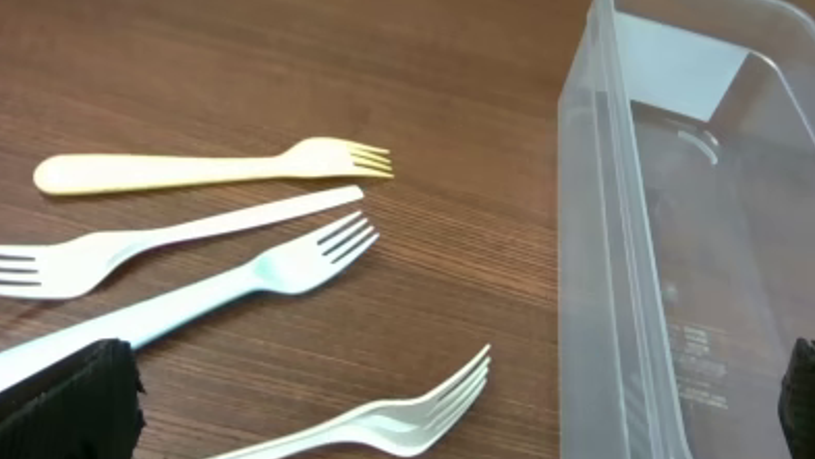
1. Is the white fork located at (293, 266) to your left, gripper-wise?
Yep.
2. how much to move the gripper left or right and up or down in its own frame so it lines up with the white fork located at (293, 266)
7.2 cm left, 10.4 cm down.
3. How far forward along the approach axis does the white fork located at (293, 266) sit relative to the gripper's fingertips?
16.1 cm.
